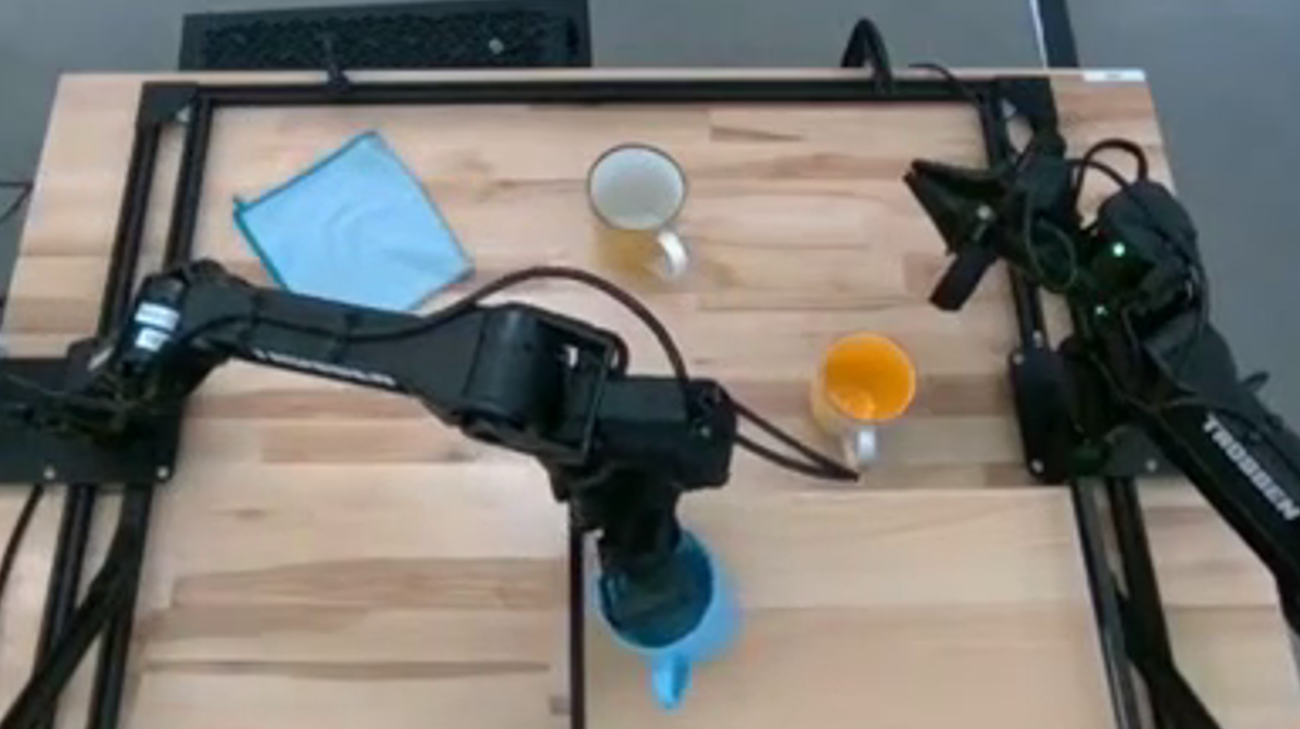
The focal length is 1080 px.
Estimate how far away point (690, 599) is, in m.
0.659
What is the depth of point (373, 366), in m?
0.614
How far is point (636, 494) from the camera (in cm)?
69.6
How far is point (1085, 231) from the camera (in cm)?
89.3
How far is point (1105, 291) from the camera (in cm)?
87.8
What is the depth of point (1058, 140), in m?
0.939
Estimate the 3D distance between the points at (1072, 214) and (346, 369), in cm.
61.8
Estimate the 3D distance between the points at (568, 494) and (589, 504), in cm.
1.8
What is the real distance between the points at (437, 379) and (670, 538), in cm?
21.2
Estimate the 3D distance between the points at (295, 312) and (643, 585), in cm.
27.1
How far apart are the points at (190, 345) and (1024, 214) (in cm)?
62.4
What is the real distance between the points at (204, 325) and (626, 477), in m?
0.274
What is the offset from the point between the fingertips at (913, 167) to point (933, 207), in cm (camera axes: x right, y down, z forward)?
1.3, 3.7, -1.6
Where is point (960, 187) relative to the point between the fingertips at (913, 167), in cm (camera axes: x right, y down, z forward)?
4.1, 1.8, -0.3
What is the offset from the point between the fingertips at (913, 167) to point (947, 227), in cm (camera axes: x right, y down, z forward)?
2.5, 5.4, -1.6
